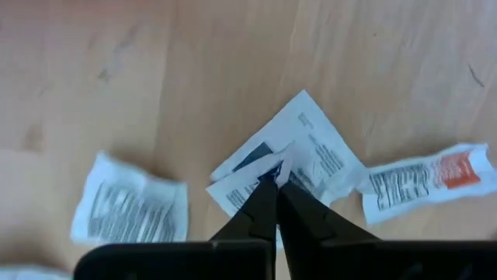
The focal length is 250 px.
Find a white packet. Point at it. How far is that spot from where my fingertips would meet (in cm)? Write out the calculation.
Where the fingertips would meet: pixel (273, 186), depth ≈ 11.0 cm
White packet: pixel (132, 210), depth ≈ 11.1 cm
Ahead = object depth − fingertip depth = 11.1 − 11.0 = 0.1 cm
Right of the fingertips ≈ -6.2 cm
Down from the fingertips ≈ 1.1 cm
Straight-line distance = √(ahead² + right² + down²) = √(0.1² + (-6.2)² + 1.1²) = 6.3 cm
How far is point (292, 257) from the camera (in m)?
0.080
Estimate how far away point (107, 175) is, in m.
0.108
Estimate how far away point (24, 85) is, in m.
0.099
